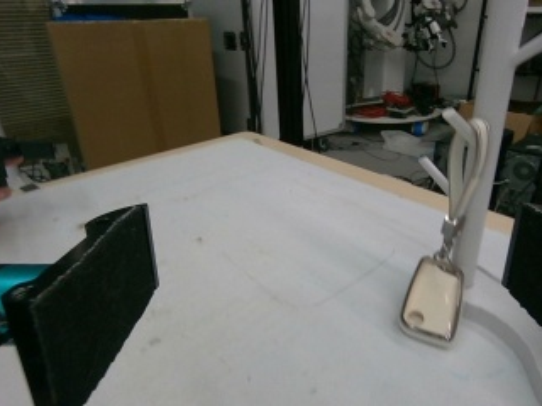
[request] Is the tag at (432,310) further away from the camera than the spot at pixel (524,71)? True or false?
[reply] false
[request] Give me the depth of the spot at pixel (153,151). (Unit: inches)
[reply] Around 86.2 inches.
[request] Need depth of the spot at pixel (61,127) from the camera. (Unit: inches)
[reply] Close to 116.7 inches.
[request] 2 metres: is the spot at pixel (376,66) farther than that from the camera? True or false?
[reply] true
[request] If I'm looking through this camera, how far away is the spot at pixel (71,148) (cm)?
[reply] It's 255.1 centimetres away.
